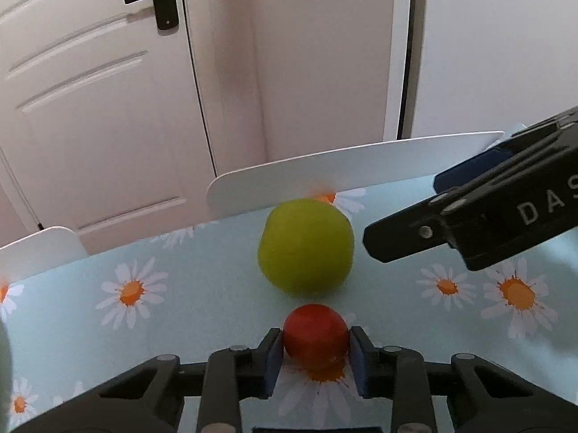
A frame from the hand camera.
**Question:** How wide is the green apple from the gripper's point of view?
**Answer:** 4.8 cm

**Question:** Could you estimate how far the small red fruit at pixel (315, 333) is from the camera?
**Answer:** 14.2 cm

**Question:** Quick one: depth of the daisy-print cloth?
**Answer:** 17.6 cm

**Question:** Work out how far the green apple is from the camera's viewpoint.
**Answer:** 16.2 cm

